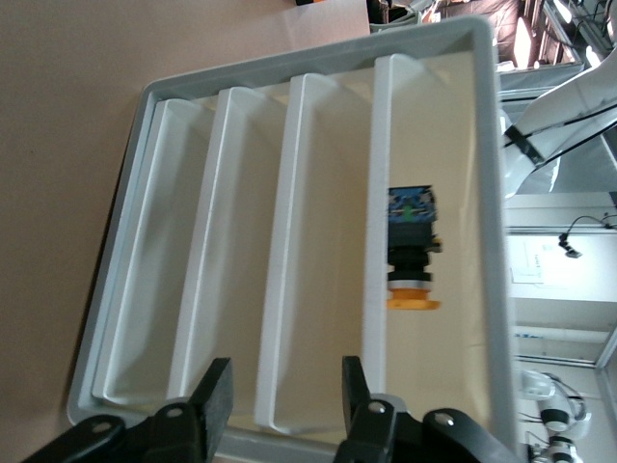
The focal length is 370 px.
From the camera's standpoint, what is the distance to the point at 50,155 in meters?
0.252

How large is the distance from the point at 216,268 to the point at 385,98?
6.32 inches

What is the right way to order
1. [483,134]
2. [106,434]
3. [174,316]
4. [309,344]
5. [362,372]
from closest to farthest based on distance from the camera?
[106,434] → [362,372] → [483,134] → [309,344] → [174,316]

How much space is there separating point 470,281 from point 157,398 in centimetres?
21.8

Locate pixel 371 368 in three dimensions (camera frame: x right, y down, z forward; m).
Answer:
(0.031, 0.069, 0.194)

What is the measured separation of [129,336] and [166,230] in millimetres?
82

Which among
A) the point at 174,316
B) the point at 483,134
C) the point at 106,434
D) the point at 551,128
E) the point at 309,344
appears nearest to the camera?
the point at 106,434

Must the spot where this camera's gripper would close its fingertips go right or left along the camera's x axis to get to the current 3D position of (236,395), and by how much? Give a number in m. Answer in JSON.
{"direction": "left", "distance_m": 0.037}

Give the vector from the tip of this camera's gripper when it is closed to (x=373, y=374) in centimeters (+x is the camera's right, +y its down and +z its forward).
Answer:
(4.2, 1.0, 2.8)

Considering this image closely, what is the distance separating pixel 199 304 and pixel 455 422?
18.8 centimetres

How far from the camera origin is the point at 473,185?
8.45 inches

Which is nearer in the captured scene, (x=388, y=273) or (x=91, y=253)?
(x=388, y=273)

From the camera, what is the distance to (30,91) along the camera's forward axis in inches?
9.45

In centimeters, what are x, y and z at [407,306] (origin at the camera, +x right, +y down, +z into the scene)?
(5.7, 4.2, 22.4)

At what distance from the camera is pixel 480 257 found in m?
0.196

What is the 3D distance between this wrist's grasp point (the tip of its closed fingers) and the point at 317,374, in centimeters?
8.6

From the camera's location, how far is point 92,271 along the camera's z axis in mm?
280

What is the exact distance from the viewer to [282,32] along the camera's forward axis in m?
0.610

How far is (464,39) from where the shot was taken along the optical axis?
24.3 cm

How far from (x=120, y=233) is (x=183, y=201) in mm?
52

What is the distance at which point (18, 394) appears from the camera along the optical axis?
23.2 cm

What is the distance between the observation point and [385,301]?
0.673 feet

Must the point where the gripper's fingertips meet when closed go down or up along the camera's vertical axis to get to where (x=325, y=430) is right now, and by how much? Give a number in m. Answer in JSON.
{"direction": "down", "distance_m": 0.045}

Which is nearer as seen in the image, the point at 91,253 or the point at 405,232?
the point at 405,232

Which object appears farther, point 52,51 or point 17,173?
point 52,51

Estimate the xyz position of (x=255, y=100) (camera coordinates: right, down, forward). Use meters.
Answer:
(-0.043, -0.104, 0.287)

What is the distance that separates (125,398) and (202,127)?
212 mm
